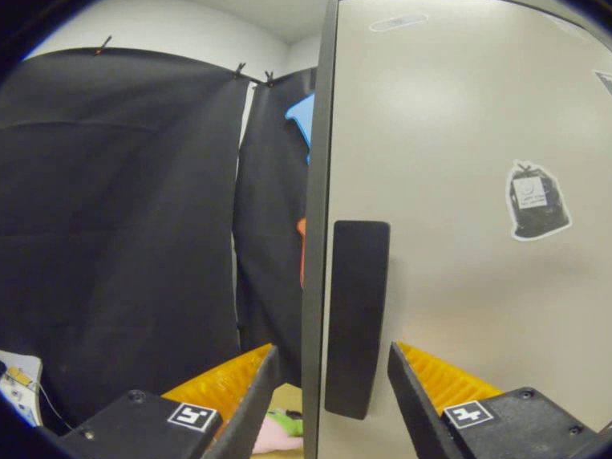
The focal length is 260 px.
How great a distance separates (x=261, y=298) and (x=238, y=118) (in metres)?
0.786

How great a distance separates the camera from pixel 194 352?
752mm

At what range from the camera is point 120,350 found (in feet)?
2.066

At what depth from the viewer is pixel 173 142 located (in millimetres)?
762

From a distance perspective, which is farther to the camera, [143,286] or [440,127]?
[143,286]

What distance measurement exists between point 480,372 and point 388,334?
0.071 metres

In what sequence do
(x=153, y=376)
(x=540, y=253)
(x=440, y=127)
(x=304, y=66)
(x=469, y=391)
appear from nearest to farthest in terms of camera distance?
(x=469, y=391), (x=540, y=253), (x=440, y=127), (x=153, y=376), (x=304, y=66)

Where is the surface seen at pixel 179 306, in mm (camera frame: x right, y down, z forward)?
(-420, 273, 733)

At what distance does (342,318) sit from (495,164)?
13.6 centimetres

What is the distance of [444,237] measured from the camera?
5.17 inches

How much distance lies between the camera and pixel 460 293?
0.124 m

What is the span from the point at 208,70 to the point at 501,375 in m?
1.190

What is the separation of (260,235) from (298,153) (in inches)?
13.36

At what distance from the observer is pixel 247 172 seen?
36.42 inches

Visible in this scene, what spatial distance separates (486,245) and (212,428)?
0.157 meters

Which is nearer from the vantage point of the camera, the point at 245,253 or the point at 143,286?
the point at 143,286

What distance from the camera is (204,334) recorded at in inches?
31.47

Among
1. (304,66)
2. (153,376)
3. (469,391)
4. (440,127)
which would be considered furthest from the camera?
(304,66)

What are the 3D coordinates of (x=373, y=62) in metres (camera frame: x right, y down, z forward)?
(0.050, -0.156, 0.163)

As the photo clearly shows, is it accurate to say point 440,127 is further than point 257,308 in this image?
No

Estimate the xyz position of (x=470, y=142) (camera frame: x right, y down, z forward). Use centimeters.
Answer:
(9.7, -6.2, 12.4)

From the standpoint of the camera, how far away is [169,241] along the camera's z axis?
72.6 cm

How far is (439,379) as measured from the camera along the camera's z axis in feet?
0.260
